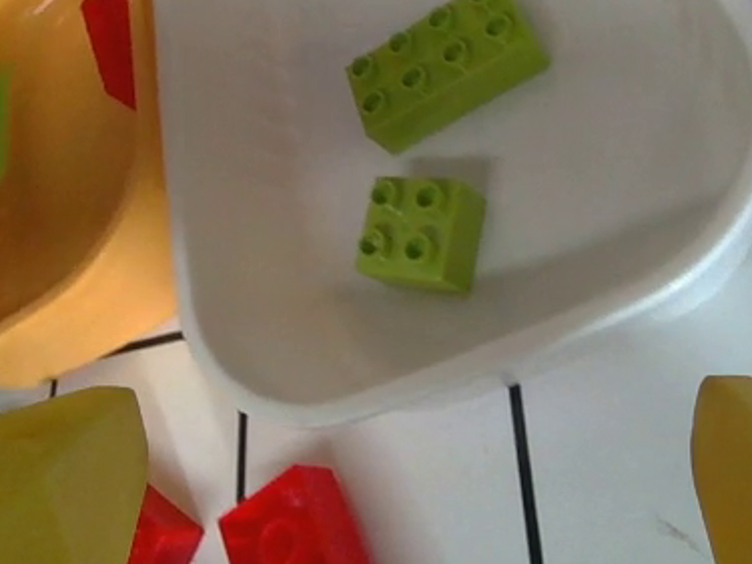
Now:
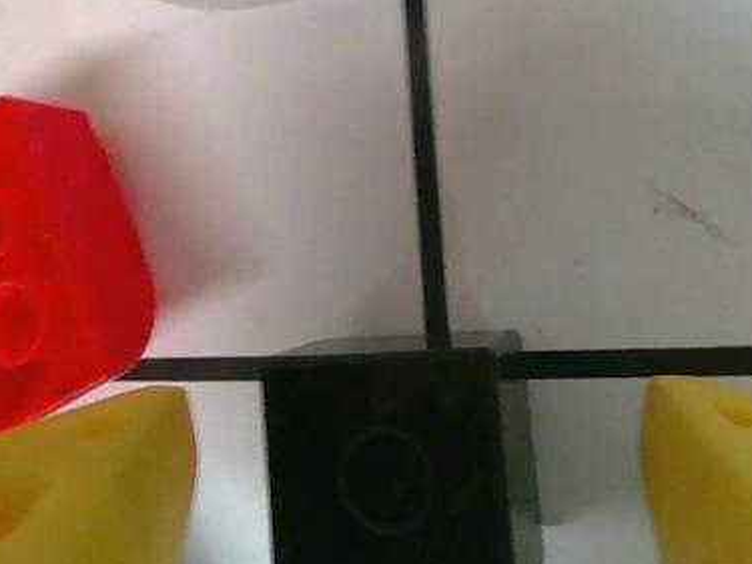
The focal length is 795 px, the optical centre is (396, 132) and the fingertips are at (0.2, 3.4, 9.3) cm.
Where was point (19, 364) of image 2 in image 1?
out of view
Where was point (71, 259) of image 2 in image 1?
out of view
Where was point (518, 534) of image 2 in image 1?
out of view
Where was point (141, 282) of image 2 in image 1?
out of view
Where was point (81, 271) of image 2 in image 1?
out of view
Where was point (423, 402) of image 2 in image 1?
out of view
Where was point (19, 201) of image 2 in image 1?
[302, 527]
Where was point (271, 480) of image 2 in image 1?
out of view
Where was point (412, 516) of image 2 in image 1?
out of view
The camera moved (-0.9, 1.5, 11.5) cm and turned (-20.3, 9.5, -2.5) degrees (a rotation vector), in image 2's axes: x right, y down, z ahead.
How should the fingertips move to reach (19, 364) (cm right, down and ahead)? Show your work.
Same point in image 1: out of view, so can't triangulate
Depth ≈ 11.7 cm
Right of the camera = (x - centre x) * depth / focal length = (19 - 396) * 11.7 / 795 = -5.5 cm
Down from the camera = (y - centre y) * depth / focal length = (364 - 132) * 11.7 / 795 = 3.4 cm
From the fingertips = (right, down, depth) - fingertips = (-5.5, 3.4, 11.7) - (0.2, 3.4, 9.3) = (-5.7, 0.0, 2.4) cm
Would closing now pinch that exact spot? no
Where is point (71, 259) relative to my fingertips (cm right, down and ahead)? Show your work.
Same point in image 1: out of view, so can't triangulate
Depth ≈ 11.7 cm
Right of the camera = (x - centre x) * depth / focal length = (71 - 396) * 11.7 / 795 = -4.8 cm
Down from the camera = (y - centre y) * depth / focal length = (259 - 132) * 11.7 / 795 = 1.9 cm
From the fingertips = (right, down, depth) - fingertips = (-4.8, 1.9, 11.7) - (0.2, 3.4, 9.3) = (-5.0, -1.5, 2.4) cm
Would closing now pinch that exact spot? no
